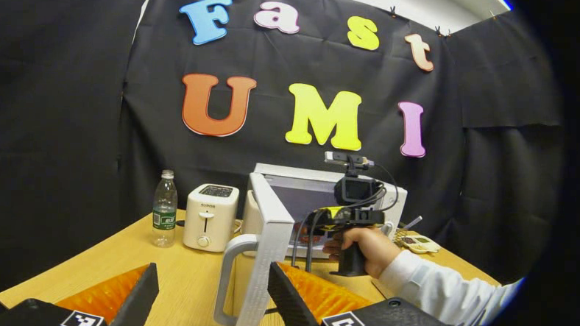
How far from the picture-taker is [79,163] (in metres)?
0.558

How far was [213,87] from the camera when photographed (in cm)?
87.0

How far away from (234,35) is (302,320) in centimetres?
109.6

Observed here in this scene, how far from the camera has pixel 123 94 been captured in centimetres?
70.3

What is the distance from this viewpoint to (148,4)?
2.362 ft

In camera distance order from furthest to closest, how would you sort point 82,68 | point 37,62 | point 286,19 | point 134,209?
point 286,19 → point 134,209 → point 82,68 → point 37,62

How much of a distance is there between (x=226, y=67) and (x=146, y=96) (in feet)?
1.173

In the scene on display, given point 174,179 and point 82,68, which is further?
point 174,179

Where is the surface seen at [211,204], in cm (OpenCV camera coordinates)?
(-17.6, 11.1, 50.9)

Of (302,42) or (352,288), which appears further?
(302,42)

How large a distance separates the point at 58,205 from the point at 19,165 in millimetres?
220

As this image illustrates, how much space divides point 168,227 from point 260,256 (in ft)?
1.203

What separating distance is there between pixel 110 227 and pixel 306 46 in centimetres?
122.1

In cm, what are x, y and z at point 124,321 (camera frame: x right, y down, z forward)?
(-6.2, 7.9, 5.9)

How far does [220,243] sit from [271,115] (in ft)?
1.994

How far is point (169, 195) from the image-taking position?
0.469 m

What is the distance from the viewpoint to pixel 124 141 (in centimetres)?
73.4

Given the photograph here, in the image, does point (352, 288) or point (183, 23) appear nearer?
point (352, 288)

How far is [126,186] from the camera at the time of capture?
76.5 cm

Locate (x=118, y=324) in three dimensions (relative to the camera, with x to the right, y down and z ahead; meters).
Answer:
(-0.061, 0.077, 0.054)

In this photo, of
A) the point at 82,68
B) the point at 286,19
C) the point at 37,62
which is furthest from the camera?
the point at 286,19

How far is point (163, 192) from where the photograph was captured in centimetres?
46.3

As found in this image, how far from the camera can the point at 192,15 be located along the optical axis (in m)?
0.822
